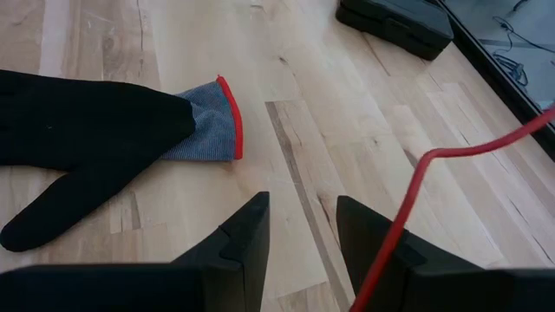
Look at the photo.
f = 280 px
In the left-right direction, the black glove at pixel (91, 129) is displaced from the claw by 14.3 cm to the left.
Judging by the wrist camera, the tool tip reaches alignment with the black case at pixel (408, 22) by moving up.
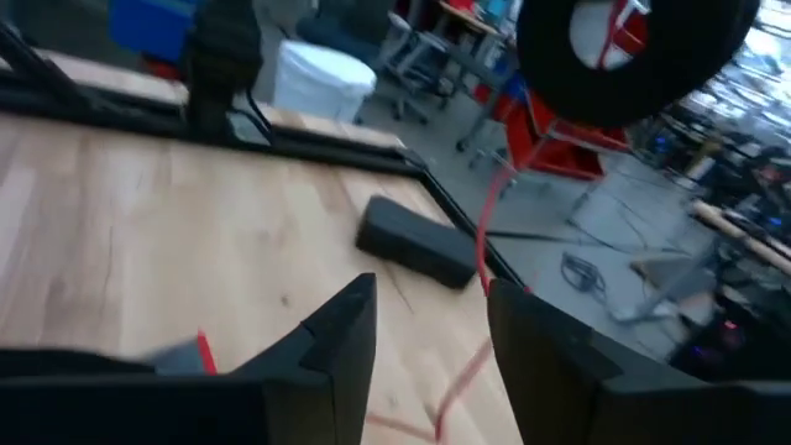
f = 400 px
In the left-right direction, the black block is displaced from the claw by 0.8 cm to the left.
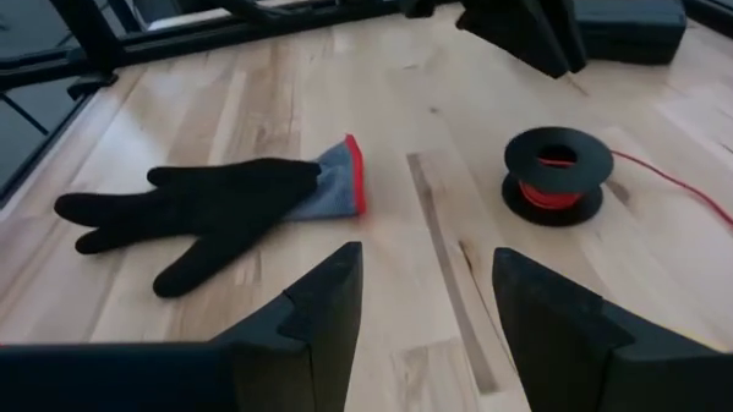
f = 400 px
In the left-right direction, the spool is displaced from the claw by 10.0 cm to the right.
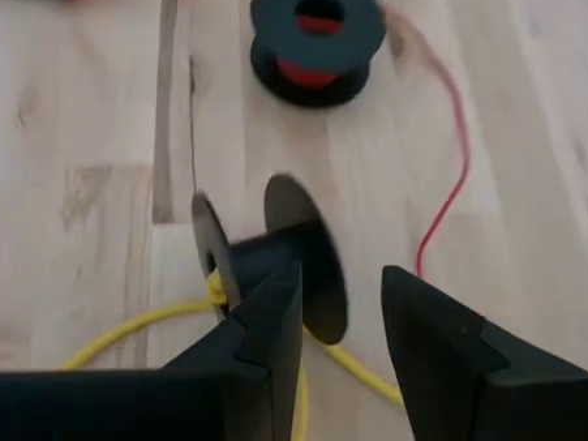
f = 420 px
In the left-right direction, the spool at pixel (316, 12) is displaced from the claw by 0.5 cm to the left.
